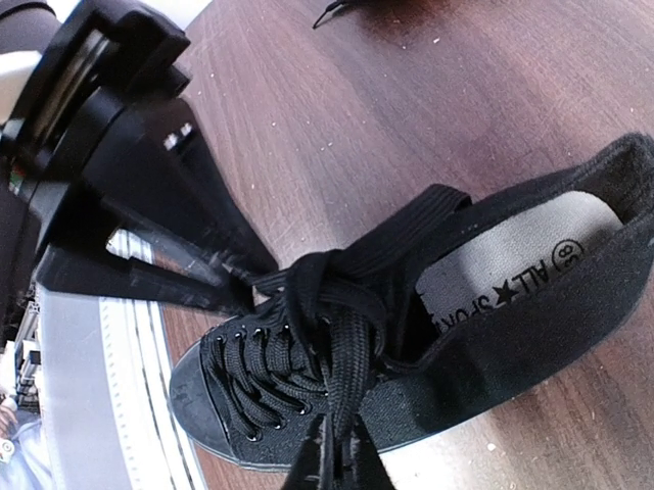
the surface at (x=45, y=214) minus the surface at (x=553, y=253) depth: -40 mm.
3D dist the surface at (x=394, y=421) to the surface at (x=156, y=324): 232 mm.
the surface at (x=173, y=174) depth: 83 mm.
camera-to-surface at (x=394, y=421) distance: 116 mm.
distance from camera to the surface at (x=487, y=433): 123 mm.
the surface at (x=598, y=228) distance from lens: 99 mm.
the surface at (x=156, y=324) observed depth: 268 mm.
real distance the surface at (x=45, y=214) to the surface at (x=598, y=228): 174 mm.
